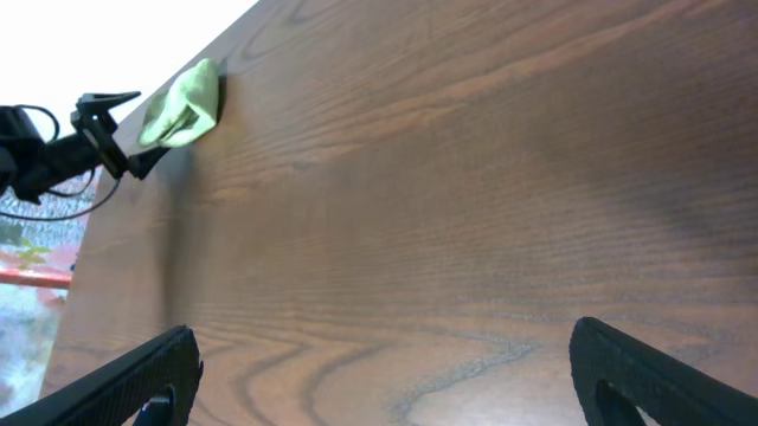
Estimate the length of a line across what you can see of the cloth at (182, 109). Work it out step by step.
Real size ≈ 7.7 cm
Edge pixels: (168, 91), (201, 135)
Size in pixels = √((201 - 168)² + (135 - 91)²) = 55 px
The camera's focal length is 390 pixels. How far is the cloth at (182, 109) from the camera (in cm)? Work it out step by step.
Depth = focal length × real size / size in pixels = 390 × 7.7 / 55 = 54.6 cm
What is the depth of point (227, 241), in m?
0.463
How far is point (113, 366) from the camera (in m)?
0.071
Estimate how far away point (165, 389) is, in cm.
8.2
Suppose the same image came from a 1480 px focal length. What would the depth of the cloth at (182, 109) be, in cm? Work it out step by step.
Depth = focal length × real size / size in pixels = 1480 × 7.7 / 55 = 207.2 cm
